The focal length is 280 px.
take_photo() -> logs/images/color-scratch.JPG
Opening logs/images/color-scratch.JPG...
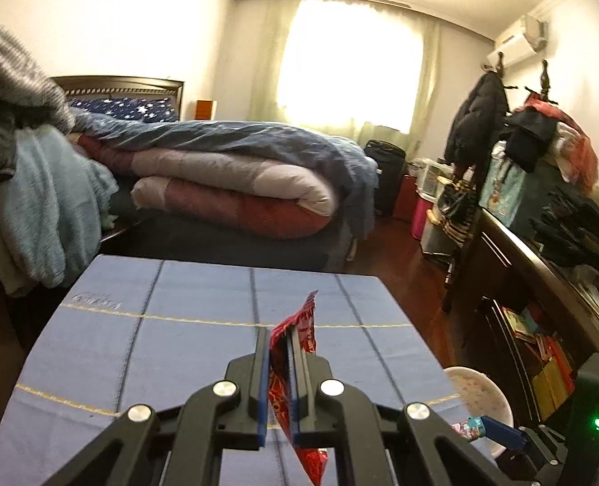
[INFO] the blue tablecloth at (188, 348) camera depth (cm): 30.3
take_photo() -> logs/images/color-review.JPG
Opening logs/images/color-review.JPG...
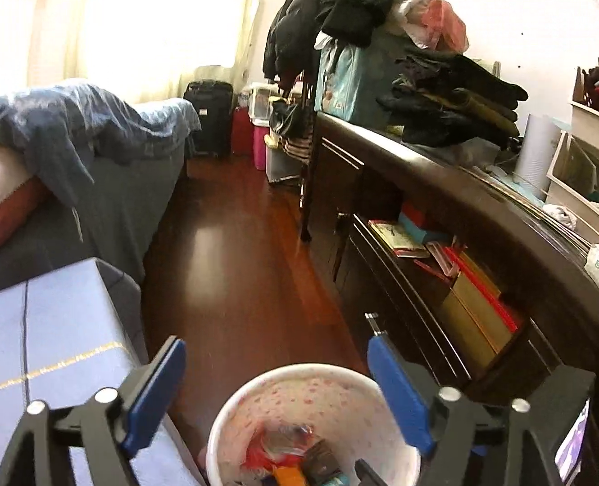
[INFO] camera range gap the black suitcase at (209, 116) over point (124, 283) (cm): 183.3
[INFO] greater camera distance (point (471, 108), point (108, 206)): point (108, 206)
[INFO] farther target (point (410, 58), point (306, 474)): point (410, 58)
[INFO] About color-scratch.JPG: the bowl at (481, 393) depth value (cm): 43.9
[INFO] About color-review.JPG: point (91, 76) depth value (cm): 183.4
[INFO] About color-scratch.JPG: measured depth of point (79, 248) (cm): 47.1
